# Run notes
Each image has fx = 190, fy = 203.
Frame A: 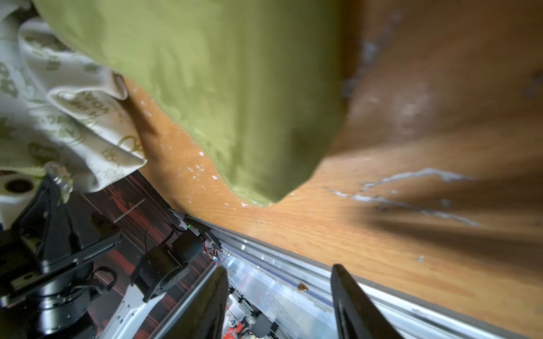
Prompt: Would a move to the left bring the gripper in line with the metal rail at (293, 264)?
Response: No

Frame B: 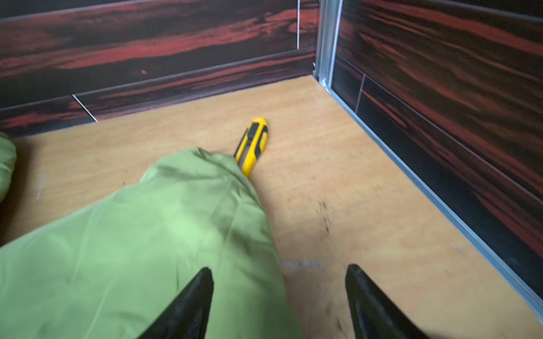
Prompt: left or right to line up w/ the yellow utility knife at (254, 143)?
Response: Left

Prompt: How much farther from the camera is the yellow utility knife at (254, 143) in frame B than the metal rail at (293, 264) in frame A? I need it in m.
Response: 0.058 meters

